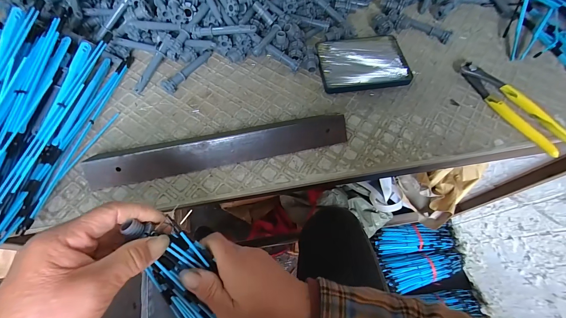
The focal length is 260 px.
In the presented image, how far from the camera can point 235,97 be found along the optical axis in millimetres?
370

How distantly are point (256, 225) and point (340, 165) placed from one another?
29.61 inches

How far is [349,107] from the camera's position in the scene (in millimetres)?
362

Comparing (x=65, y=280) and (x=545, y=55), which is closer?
(x=65, y=280)

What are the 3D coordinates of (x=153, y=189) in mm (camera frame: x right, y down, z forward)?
(-156, 37, 311)

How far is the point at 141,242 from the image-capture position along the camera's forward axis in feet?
0.65

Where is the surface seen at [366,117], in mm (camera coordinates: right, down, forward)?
(115, -57, 354)

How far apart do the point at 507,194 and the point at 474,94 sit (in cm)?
57.6

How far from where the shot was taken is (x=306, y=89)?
37.6 centimetres

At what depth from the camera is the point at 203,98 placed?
1.211 feet

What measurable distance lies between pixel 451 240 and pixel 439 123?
2.548 ft

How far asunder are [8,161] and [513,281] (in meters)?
1.17

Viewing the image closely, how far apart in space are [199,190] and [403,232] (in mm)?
854

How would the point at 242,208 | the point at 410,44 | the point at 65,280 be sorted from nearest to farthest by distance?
the point at 65,280 → the point at 410,44 → the point at 242,208

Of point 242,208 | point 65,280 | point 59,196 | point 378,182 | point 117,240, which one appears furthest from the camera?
point 242,208

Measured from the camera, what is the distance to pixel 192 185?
31.3cm

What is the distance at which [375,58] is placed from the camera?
0.39 meters

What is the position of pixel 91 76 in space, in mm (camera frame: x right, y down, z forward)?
(-261, -113, 351)

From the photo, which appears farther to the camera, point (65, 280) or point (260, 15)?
point (260, 15)

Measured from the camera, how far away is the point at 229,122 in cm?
35.2

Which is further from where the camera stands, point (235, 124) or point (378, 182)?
point (378, 182)

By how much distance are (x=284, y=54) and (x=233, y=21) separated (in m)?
0.10

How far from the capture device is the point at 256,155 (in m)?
0.33
